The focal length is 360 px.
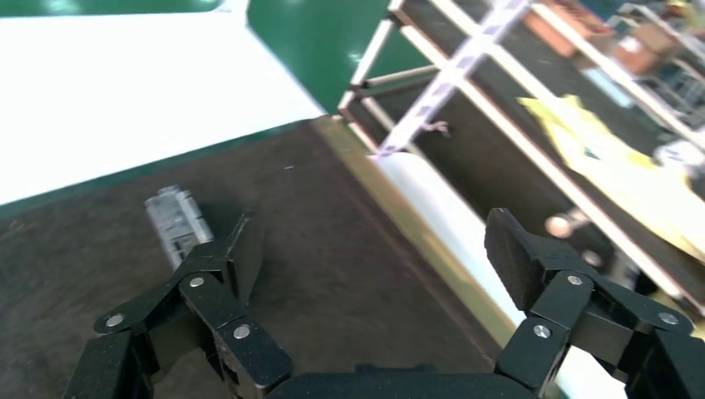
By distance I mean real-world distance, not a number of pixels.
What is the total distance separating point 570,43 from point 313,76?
953 millimetres

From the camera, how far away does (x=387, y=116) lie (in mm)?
1251

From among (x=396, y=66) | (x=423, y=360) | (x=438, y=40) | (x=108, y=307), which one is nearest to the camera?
(x=108, y=307)

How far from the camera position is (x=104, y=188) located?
323 millimetres

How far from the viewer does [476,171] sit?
1343mm

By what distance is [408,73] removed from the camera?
1.441m

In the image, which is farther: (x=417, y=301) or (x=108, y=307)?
(x=417, y=301)

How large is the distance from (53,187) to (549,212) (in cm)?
160.5

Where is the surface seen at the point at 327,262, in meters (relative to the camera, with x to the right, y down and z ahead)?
(-0.028, 0.062, 0.386)

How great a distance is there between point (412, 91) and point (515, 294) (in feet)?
4.496

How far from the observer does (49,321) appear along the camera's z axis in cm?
25.5

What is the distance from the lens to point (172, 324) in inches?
3.80

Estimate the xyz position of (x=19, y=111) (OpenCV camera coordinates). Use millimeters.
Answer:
(-327, -90, 351)

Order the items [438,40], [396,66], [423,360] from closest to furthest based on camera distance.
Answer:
[423,360] → [438,40] → [396,66]

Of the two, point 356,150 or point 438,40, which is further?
point 438,40

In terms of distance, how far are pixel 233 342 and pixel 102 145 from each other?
1.303ft

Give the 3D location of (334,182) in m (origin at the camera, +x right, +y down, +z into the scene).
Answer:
(-0.023, -0.027, 0.450)

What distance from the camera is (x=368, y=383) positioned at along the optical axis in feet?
0.234

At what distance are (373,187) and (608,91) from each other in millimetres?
1357

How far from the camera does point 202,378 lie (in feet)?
0.930

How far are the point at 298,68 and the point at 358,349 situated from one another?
124.2cm

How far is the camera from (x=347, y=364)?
33.5 centimetres

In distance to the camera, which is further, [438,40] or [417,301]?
[438,40]
